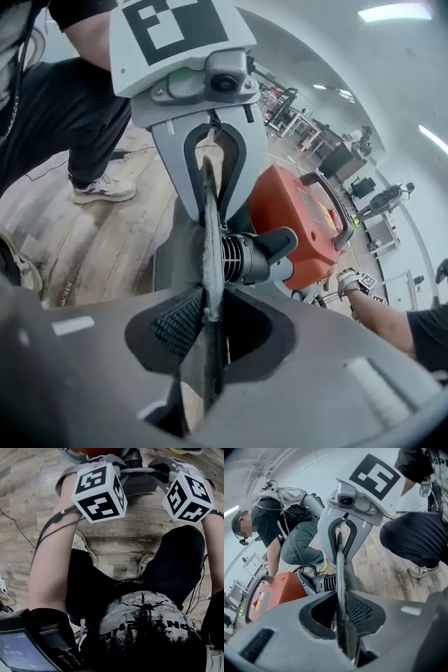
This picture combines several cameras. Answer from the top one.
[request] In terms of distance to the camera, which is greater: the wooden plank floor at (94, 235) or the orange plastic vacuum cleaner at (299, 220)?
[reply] the wooden plank floor
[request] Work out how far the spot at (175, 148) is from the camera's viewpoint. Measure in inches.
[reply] 3.6 inches
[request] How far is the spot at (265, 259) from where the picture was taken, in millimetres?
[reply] 150 millimetres
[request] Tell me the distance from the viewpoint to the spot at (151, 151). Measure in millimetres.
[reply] 712 millimetres
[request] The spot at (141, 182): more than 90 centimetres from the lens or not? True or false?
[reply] false
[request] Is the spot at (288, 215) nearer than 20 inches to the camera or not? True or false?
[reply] true
